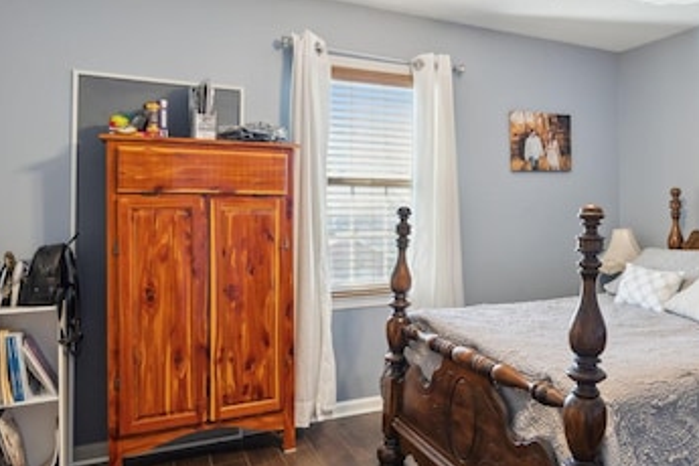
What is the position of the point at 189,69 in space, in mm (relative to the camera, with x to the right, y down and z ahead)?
(-850, -916, 3556)

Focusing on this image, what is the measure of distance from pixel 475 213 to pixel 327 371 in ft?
4.88

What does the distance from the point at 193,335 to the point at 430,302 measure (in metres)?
1.49

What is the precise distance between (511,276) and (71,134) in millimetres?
2862

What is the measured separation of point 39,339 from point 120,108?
1.23 m

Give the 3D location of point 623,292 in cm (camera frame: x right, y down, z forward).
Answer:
(163, 36, 327)

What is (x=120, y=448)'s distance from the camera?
3072 mm

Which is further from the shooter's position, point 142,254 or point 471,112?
point 471,112

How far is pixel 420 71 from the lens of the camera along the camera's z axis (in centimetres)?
390

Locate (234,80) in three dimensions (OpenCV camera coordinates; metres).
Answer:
(-0.63, -0.89, 3.63)

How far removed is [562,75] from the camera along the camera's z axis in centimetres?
436

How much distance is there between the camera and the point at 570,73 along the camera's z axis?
14.4ft

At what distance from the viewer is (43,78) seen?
132 inches

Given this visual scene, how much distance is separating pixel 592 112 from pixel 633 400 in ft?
10.9

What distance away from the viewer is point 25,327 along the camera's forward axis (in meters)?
3.24

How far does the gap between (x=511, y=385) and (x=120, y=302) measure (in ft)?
6.40

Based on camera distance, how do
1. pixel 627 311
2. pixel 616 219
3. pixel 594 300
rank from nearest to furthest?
pixel 594 300, pixel 627 311, pixel 616 219

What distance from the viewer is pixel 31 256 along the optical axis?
3.32 metres

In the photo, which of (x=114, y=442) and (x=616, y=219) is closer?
(x=114, y=442)

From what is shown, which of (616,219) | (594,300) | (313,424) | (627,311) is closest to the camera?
(594,300)

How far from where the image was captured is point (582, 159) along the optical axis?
443cm

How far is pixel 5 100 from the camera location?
3315 millimetres
